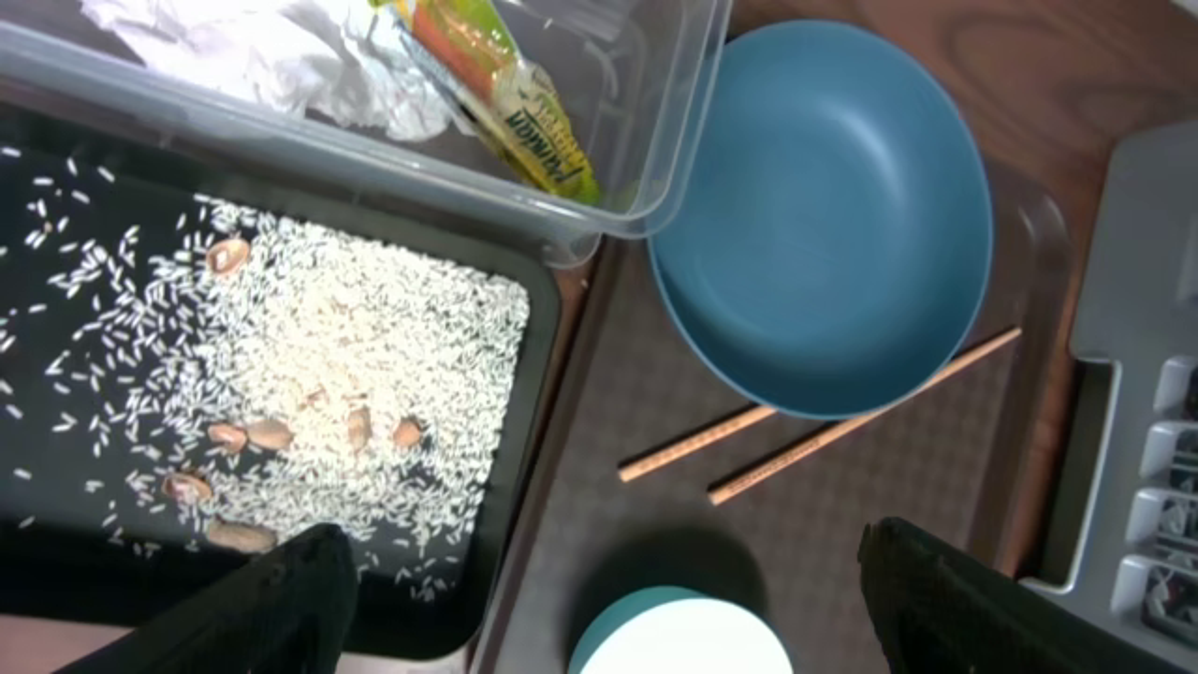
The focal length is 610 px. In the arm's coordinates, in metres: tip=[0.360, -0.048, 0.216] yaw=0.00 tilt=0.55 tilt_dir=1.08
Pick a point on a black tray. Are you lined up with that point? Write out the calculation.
Black tray: at (72, 579)
Going straight down, the gripper lands at: (478, 415)
Error right in the image ~ -0.171 m
Error up in the image ~ -0.067 m
Image right, in the arm's axes = (cos(yaw), sin(yaw)) = (cos(0.00), sin(0.00)) = (1.000, 0.000)
Image up, in the arm's axes = (-sin(yaw), cos(yaw)) = (0.000, 1.000)
Move = error right * image right + error up * image up = -0.171 * (1.000, 0.000) + (-0.067) * (0.000, 1.000) = (-0.171, -0.067) m
Goal = tip + move = (0.360, -0.048) + (-0.171, -0.067) = (0.189, -0.115) m
Length of the move = sqrt((-0.171)**2 + (-0.067)**2) = 0.184 m
Lined up (within 0.02 m)? 0.184 >= 0.02, so no
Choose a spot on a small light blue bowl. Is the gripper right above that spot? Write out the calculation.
Small light blue bowl: at (820, 249)
Going straight down, the gripper lands at: (478, 415)
Error right in the image ~ 0.196 m
Error up in the image ~ 0.094 m
Image right, in the arm's axes = (cos(yaw), sin(yaw)) = (cos(0.00), sin(0.00)) = (1.000, 0.000)
Image up, in the arm's axes = (-sin(yaw), cos(yaw)) = (0.000, 1.000)
Move = error right * image right + error up * image up = 0.196 * (1.000, 0.000) + 0.094 * (0.000, 1.000) = (0.196, 0.094) m
Goal = tip + move = (0.360, -0.048) + (0.196, 0.094) = (0.556, 0.046) m
Length of the move = sqrt(0.196**2 + 0.094**2) = 0.217 m
Lined up (within 0.02 m)? 0.217 >= 0.02, so no
